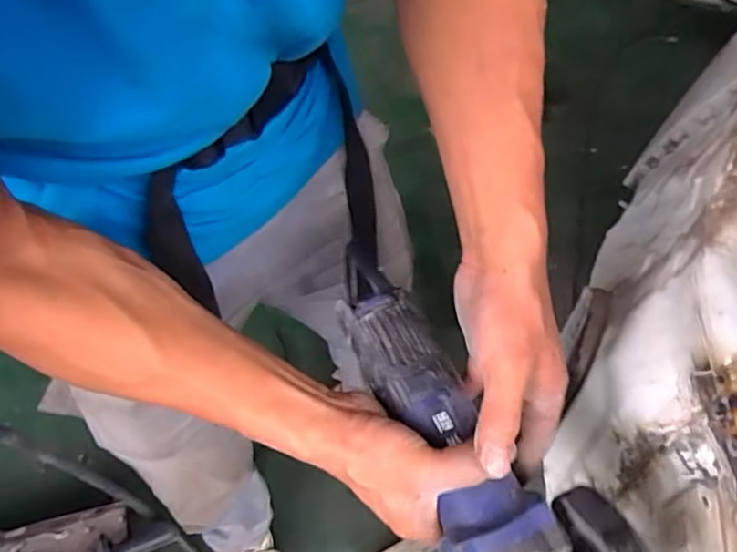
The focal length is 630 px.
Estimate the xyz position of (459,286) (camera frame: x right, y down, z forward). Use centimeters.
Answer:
(5.8, 0.8, 40.8)

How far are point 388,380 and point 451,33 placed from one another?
8.55 inches

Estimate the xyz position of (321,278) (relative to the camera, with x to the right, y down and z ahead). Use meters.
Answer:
(-0.053, 0.005, 0.712)

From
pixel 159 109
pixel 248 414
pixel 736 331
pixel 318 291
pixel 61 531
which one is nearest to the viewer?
pixel 159 109

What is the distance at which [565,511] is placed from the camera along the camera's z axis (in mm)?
371

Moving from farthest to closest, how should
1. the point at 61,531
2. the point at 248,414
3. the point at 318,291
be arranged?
1. the point at 61,531
2. the point at 318,291
3. the point at 248,414

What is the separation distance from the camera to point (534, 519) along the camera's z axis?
36.1cm

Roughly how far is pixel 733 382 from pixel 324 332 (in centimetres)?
57.2

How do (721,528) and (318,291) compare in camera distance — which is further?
(318,291)

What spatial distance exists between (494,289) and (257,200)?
0.843ft

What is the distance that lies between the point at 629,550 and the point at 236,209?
383 mm

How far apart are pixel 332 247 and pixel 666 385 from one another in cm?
36.1

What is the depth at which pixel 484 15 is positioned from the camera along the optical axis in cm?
37.8

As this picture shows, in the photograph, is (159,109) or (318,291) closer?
(159,109)

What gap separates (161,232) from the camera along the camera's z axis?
0.471 meters

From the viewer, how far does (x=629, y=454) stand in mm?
497

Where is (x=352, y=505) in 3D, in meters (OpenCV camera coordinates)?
(-0.030, 0.432, 1.142)

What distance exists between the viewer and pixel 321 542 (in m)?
1.101

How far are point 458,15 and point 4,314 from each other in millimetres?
305

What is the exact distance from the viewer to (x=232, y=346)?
15.46 inches

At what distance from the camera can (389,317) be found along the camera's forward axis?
442mm

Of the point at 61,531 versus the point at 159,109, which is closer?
the point at 159,109

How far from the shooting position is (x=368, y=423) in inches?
15.34
